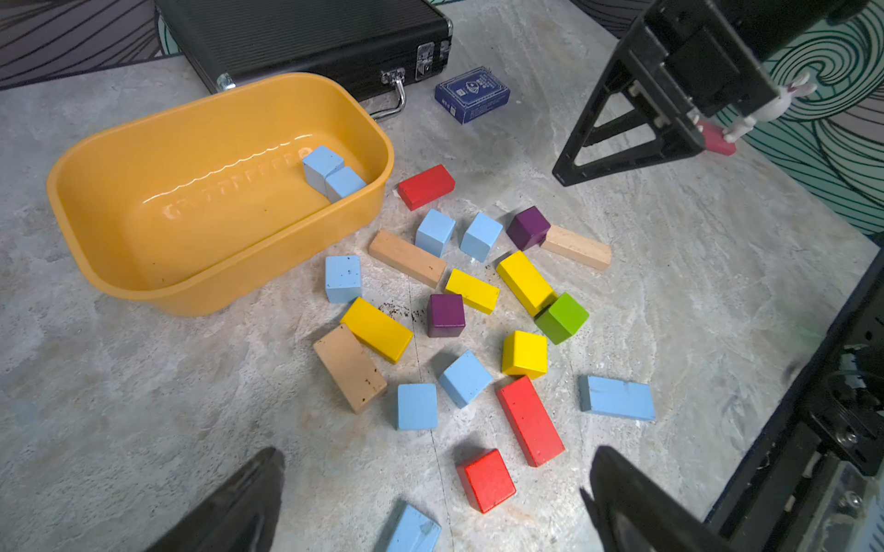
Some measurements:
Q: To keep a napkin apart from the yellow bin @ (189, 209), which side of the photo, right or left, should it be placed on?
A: Right.
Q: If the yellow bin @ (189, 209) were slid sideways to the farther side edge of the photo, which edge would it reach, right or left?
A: Right.
